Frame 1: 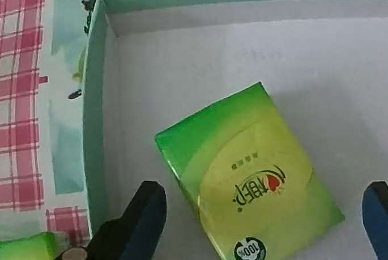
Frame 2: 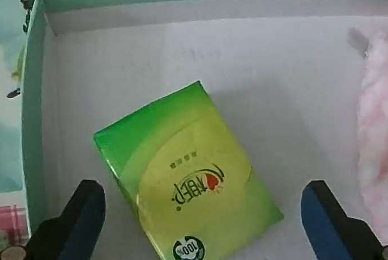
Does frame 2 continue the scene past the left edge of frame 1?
no
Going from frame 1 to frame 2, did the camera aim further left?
no
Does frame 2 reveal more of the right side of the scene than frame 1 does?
yes
